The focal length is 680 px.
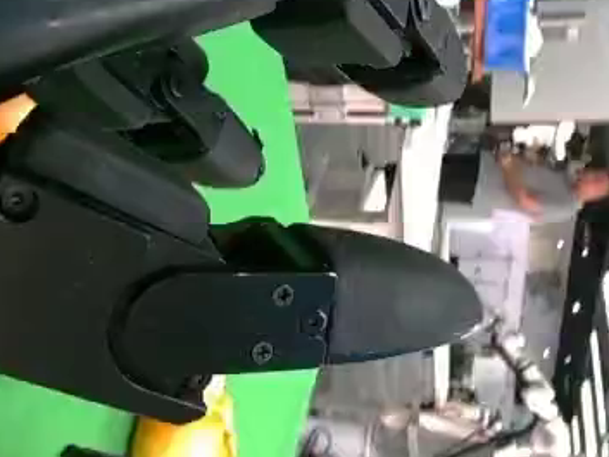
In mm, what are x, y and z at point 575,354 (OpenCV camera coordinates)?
(2383, 1107, 5984)

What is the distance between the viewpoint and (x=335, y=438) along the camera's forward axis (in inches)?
110.30

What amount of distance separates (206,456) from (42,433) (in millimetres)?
111

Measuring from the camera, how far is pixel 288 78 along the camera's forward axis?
1.176 meters

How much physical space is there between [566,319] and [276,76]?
589.8 cm

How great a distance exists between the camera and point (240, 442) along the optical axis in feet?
1.937

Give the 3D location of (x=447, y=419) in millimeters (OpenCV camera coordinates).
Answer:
(572, 761, 2757)

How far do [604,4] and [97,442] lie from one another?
5.538 ft

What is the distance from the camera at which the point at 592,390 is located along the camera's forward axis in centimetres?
589.2

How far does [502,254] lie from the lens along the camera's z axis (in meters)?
5.474

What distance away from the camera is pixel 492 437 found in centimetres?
263.7

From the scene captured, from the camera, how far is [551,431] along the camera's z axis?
238.1 centimetres

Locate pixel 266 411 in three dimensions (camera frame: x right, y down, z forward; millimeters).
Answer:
(-35, 170, 651)

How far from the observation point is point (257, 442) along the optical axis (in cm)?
63.1

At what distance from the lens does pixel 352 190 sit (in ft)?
8.410
